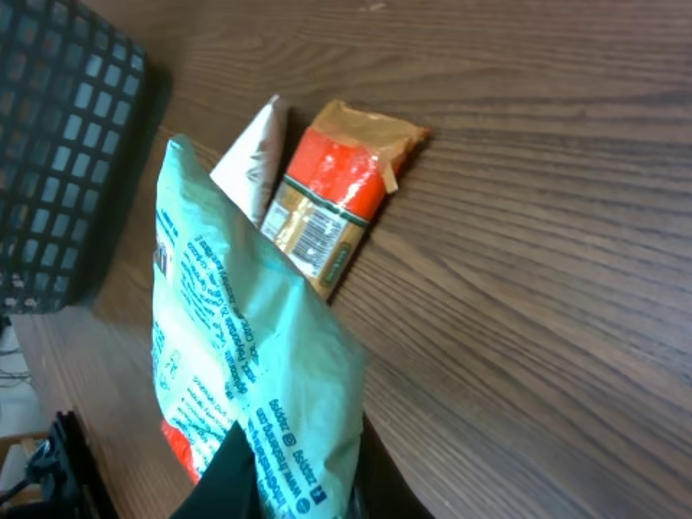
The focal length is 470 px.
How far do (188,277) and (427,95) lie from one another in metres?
0.270

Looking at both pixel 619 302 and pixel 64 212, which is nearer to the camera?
pixel 619 302

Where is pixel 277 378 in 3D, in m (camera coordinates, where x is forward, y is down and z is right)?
(0.076, 0.020, -0.011)

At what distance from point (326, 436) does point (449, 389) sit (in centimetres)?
21.5

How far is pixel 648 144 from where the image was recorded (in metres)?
0.238

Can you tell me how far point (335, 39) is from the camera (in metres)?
0.398

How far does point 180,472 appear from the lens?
1.315ft

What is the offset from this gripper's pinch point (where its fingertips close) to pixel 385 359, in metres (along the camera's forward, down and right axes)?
(0.206, 0.029, 0.033)

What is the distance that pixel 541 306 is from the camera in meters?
0.251

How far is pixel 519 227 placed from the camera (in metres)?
0.267

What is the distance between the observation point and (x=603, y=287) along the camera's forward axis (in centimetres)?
23.6

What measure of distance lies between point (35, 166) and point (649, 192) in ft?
1.763

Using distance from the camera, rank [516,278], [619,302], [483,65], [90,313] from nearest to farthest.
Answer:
[619,302] < [516,278] < [483,65] < [90,313]

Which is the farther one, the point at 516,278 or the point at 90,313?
the point at 90,313

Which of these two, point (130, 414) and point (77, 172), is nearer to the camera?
point (130, 414)

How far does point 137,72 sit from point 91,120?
3.16 inches

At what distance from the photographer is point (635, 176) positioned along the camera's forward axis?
239 mm

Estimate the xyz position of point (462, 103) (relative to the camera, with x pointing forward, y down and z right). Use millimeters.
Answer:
(308, -101, 74)

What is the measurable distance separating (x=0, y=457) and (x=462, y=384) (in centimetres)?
269.7

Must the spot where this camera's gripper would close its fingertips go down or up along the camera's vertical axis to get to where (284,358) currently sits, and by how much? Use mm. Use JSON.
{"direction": "up", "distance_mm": 18}

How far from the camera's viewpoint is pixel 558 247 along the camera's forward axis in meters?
0.253

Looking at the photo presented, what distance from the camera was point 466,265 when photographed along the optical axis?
0.924 ft

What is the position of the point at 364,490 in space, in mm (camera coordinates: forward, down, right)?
(61, 30, 2)

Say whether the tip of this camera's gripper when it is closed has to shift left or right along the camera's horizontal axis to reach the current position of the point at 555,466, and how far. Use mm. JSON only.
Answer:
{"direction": "right", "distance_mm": 108}

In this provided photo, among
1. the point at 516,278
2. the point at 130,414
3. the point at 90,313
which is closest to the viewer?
the point at 516,278

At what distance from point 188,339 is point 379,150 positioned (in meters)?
0.230

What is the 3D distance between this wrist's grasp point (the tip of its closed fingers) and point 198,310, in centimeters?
3.2
